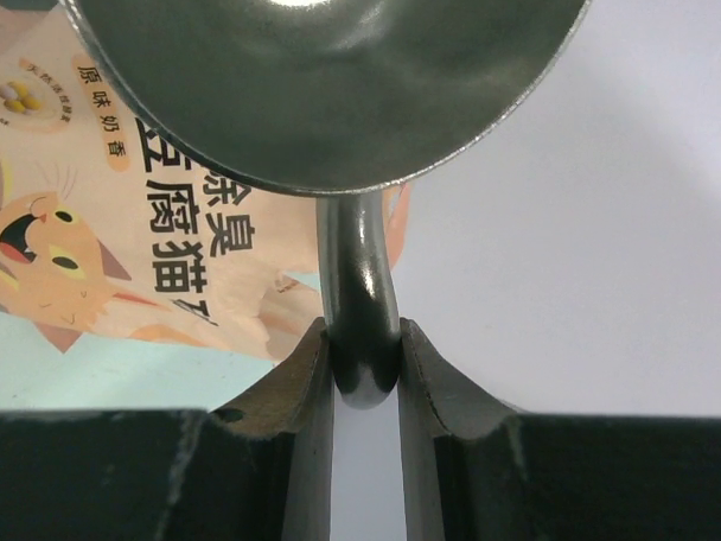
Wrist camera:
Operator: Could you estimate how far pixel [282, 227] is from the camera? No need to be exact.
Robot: Roughly 25 centimeters
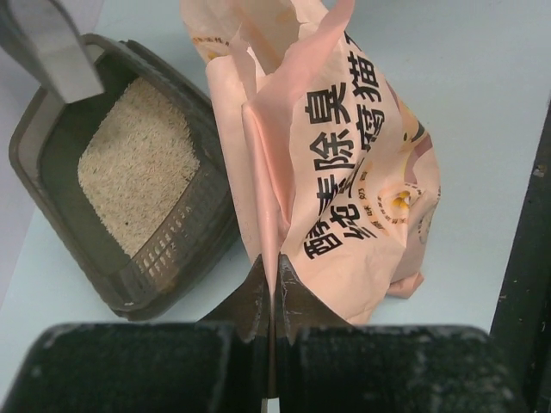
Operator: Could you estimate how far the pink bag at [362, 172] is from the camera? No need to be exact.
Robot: Roughly 19 centimeters
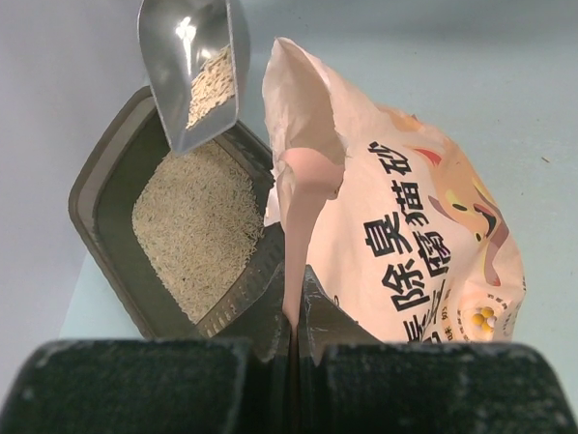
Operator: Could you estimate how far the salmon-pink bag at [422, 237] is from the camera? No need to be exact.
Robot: Roughly 19 centimeters
